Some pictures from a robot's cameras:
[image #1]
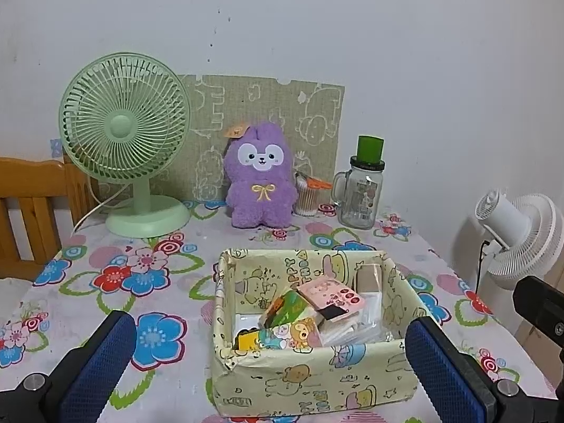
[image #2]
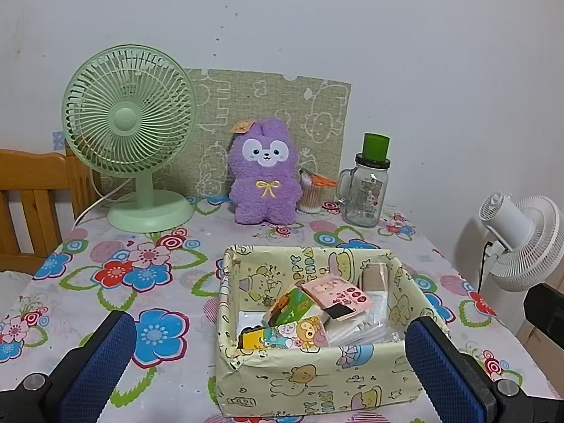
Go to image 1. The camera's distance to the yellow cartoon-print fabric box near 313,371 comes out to 22.4 centimetres.
